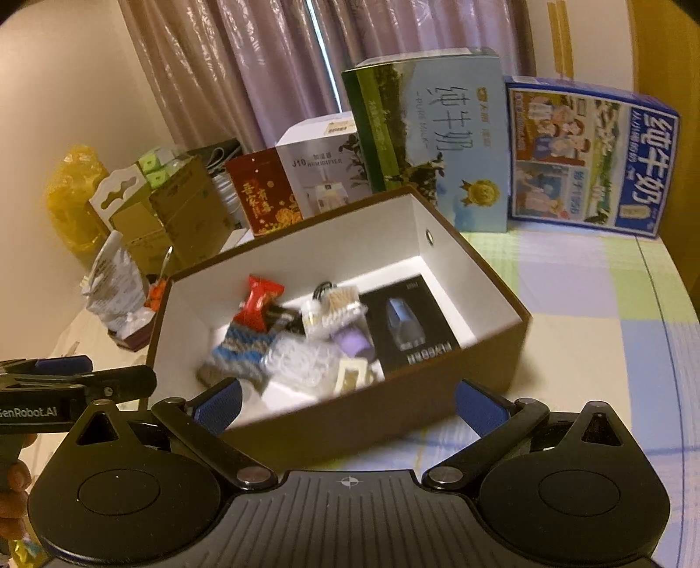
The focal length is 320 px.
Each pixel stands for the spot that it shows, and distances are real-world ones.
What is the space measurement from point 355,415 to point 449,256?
20.5 centimetres

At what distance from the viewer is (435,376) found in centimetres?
22.7

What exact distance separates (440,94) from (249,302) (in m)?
0.359

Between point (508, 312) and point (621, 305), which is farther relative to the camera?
point (621, 305)

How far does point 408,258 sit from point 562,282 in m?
0.224

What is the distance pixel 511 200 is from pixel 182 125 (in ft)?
5.882

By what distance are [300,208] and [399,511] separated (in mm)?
535

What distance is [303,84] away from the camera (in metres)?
1.180

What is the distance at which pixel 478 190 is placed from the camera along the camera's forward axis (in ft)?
1.388

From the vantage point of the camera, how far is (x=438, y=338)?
0.312m

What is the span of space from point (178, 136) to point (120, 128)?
0.365 metres

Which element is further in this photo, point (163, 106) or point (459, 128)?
point (163, 106)

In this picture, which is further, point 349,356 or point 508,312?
point 349,356

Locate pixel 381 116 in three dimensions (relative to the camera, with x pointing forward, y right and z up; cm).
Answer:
(37.8, 4.2, 24.3)

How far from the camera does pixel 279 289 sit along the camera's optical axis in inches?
16.45

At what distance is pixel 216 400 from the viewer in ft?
0.332

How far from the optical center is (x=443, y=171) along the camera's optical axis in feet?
1.367

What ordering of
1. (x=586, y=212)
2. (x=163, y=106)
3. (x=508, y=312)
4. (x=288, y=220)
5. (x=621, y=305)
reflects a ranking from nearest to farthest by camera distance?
(x=508, y=312) < (x=621, y=305) < (x=586, y=212) < (x=288, y=220) < (x=163, y=106)

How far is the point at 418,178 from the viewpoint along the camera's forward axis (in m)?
0.437

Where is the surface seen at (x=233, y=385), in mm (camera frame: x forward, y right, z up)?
(115, -44, -31)

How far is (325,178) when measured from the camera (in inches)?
18.84

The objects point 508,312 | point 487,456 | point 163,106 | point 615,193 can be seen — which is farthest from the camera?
point 163,106

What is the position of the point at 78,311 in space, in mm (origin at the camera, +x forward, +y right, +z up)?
(1238, -1385, -49)
